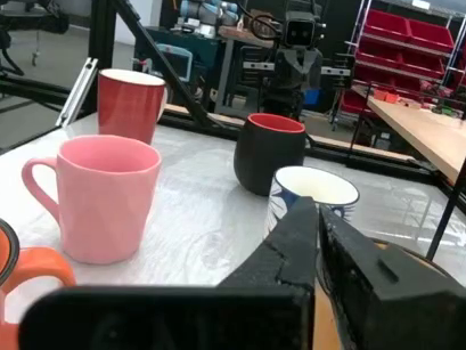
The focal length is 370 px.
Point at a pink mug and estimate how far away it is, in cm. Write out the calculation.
Location: (107, 237)
Edges: (23, 181), (148, 210)
Apparent size = sqrt((148 - 23)**2 + (210 - 181)**2) = 128 px
Actual size ~ 11.6 cm
Depth = focal length * actual size / apparent size = 370 * 11.6 / 128 = 33.5 cm
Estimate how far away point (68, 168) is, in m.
0.299
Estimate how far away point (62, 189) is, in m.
0.311
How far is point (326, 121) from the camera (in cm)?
477.7
